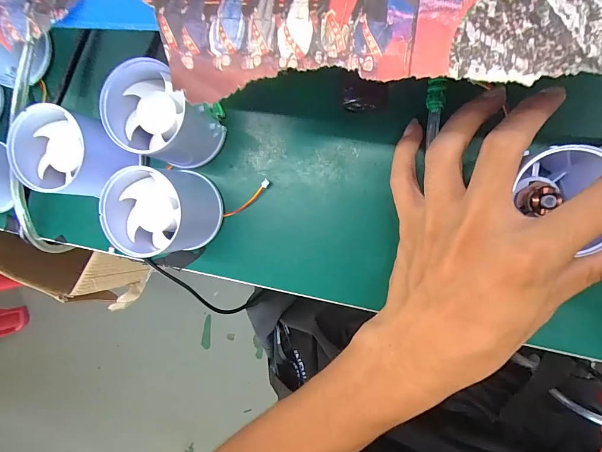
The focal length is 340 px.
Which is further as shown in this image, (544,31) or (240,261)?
(240,261)

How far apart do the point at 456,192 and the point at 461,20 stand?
0.08 meters

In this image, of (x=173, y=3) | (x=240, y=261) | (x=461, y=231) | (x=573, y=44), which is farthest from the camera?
(x=240, y=261)

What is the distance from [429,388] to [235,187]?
0.560 ft

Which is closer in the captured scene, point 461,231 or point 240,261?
point 461,231

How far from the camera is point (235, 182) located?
0.23 meters

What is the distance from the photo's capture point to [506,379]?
1.021ft

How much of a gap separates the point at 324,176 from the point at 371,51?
110 mm

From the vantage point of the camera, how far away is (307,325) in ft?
1.14

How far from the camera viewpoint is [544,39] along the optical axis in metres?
0.11

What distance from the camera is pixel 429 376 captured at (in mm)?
176

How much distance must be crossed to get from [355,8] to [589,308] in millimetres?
218

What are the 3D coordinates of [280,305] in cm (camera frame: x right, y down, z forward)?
(-2.3, 8.7, 36.6)

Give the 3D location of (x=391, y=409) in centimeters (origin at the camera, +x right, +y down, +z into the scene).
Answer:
(5.1, 10.2, 18.6)

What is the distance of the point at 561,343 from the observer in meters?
0.20

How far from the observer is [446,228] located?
169 millimetres

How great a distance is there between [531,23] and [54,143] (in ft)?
0.84

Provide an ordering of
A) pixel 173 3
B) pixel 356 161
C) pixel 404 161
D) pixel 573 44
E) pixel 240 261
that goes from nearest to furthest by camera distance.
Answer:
pixel 573 44, pixel 173 3, pixel 404 161, pixel 356 161, pixel 240 261

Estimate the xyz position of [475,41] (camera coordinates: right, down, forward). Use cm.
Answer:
(5.7, -6.1, 11.1)

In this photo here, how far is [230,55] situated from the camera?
0.12m

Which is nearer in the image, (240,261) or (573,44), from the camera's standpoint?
(573,44)

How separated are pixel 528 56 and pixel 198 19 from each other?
0.12m

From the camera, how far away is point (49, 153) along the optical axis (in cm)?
21.3
